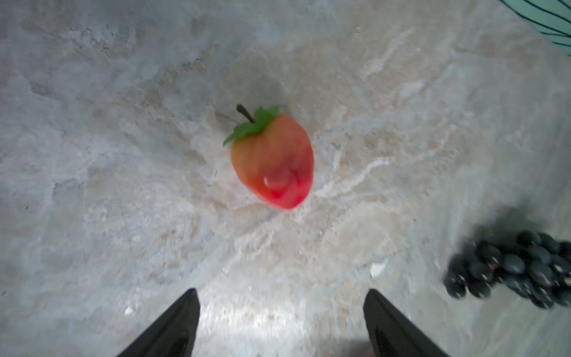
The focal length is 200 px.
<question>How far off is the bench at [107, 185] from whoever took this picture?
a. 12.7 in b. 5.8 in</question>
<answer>b</answer>
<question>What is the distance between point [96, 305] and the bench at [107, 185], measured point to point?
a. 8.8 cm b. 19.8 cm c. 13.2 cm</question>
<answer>a</answer>
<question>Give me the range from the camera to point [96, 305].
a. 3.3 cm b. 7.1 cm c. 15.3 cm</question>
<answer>c</answer>
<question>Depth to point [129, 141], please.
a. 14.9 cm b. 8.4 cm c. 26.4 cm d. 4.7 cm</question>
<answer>a</answer>
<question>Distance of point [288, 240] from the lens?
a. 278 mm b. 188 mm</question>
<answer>b</answer>
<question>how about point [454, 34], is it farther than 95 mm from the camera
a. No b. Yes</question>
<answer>b</answer>
